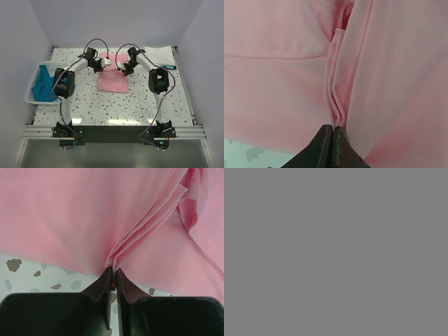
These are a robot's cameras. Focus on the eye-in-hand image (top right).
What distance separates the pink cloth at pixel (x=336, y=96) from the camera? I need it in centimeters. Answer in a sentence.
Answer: The pink cloth at pixel (x=336, y=96) appears at a camera distance of 16.9 centimeters.
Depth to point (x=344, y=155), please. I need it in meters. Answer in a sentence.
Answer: The depth of point (x=344, y=155) is 0.094 meters.
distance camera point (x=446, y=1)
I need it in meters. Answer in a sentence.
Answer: The estimated depth of point (x=446, y=1) from the camera is 0.161 meters.
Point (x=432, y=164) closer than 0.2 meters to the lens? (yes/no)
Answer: Yes.
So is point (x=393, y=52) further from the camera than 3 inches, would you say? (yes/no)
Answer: Yes.
